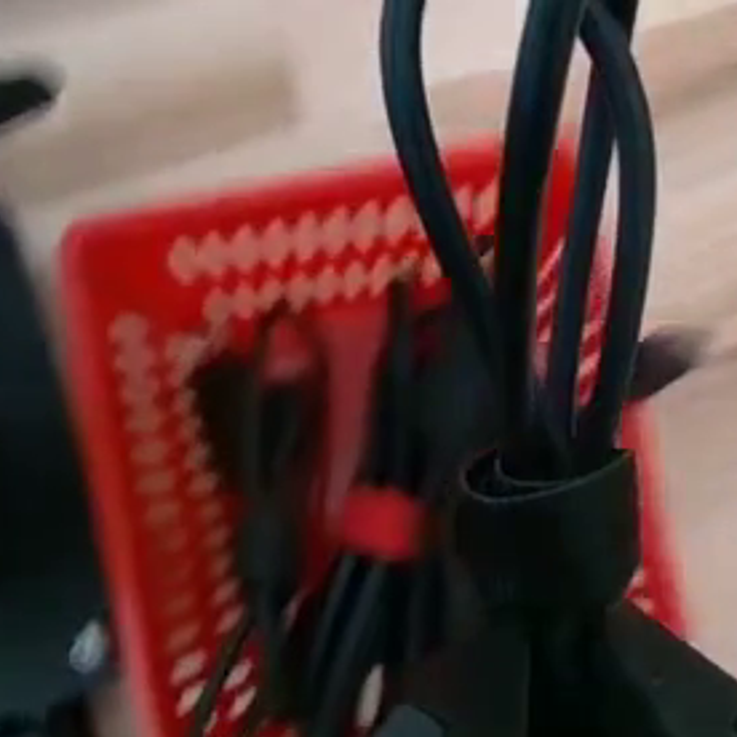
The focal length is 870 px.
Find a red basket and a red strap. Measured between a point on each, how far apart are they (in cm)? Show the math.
Red basket: at (180, 268), depth ≈ 19.3 cm
Red strap: at (380, 508), depth ≈ 19.9 cm
Difference across the image ≈ 7.0 cm
Depth difference = 19.9 − 19.3 = 0.6 cm
Distance = √(difference across the image² + depth difference²) = √(7.0² + 0.6²) = 7.0 cm
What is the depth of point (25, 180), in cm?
23.5
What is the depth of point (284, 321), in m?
0.216
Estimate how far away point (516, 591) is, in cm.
9.8
